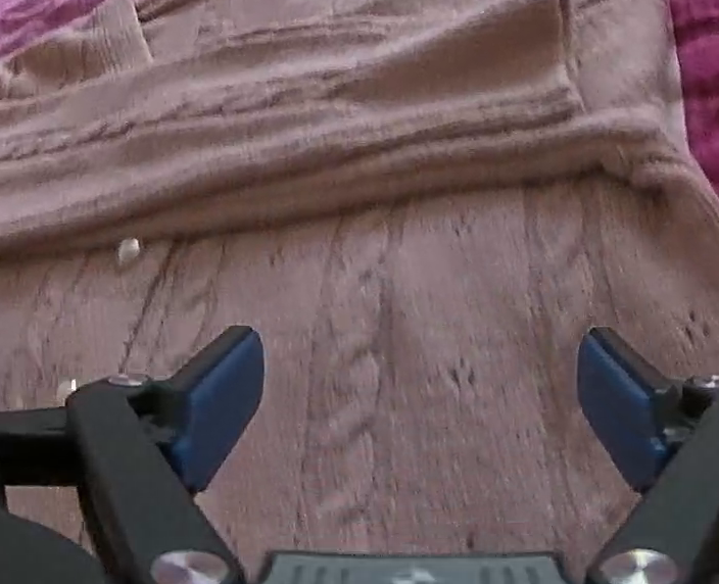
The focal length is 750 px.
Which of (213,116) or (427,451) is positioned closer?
(427,451)

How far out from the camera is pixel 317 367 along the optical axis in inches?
9.22

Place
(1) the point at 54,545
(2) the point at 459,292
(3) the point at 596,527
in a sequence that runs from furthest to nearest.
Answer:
(2) the point at 459,292
(3) the point at 596,527
(1) the point at 54,545

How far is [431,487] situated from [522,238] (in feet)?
0.272

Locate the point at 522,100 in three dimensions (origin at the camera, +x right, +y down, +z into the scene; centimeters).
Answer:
(5.6, -6.6, 25.3)

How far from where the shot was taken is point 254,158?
11.16 inches

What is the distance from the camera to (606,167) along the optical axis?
23.0cm

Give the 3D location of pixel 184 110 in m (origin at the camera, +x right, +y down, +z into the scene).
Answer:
(-0.078, -0.078, 0.323)

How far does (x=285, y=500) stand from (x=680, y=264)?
0.424 feet

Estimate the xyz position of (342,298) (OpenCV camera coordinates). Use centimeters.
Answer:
(-0.5, 0.2, 24.5)

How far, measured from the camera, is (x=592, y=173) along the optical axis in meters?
0.237

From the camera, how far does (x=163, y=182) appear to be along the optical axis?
11.80 inches

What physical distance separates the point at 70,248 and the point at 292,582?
0.288 meters

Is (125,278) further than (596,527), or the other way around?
(125,278)

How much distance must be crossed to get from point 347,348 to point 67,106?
0.250m

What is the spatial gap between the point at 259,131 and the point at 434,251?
98 millimetres

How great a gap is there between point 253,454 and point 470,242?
9.4cm

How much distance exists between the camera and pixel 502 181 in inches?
9.84

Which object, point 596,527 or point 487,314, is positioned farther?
point 487,314

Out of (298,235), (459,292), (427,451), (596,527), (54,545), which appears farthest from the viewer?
(298,235)

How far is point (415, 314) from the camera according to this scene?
0.231 m

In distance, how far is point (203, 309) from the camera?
26.9 centimetres

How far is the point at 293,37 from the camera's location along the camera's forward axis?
13.07 inches
